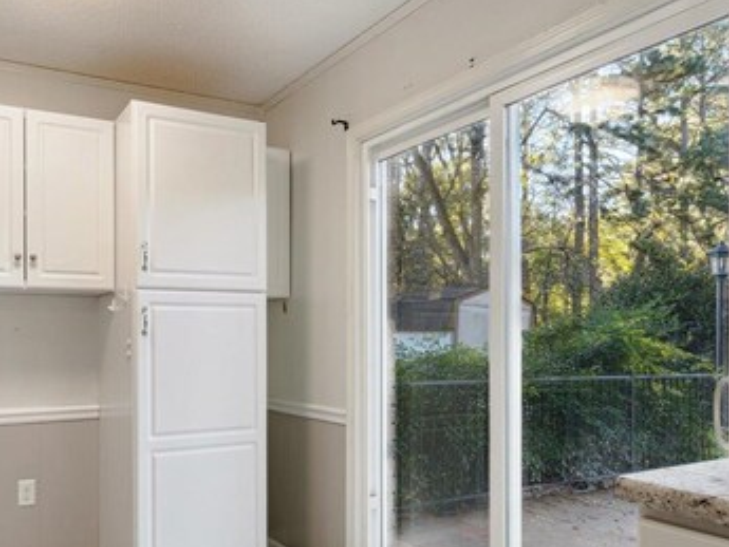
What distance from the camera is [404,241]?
2.70 metres

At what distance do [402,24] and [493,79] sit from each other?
58 cm

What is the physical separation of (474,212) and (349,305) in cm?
67

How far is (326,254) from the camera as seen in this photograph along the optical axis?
2.92m

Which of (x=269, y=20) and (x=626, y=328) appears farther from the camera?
(x=269, y=20)

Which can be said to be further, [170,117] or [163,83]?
[163,83]

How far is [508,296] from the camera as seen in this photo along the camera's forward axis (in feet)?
7.02

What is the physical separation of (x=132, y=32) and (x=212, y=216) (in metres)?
0.82

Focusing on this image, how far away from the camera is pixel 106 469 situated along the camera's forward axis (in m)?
2.68

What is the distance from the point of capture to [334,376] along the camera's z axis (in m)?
2.80

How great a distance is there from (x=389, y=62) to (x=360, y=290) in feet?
3.03

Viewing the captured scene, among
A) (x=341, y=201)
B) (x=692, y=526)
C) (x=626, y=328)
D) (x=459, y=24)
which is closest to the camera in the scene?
(x=692, y=526)

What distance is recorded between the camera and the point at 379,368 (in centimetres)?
270

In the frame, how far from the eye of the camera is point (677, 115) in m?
1.83

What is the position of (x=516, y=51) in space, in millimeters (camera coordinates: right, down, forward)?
(451, -677, 2124)

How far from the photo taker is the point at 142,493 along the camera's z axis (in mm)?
2343

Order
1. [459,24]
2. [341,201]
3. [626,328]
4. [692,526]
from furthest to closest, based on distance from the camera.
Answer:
[341,201] → [459,24] → [626,328] → [692,526]

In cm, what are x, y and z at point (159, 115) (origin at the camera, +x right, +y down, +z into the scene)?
(-86, -65, 257)

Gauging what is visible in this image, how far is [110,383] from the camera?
265 centimetres

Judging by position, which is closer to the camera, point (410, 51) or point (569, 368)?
point (569, 368)

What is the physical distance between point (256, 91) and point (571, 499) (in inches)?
95.4

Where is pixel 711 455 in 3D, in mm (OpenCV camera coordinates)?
(849, 463, 1676)

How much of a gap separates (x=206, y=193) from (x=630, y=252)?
1615mm
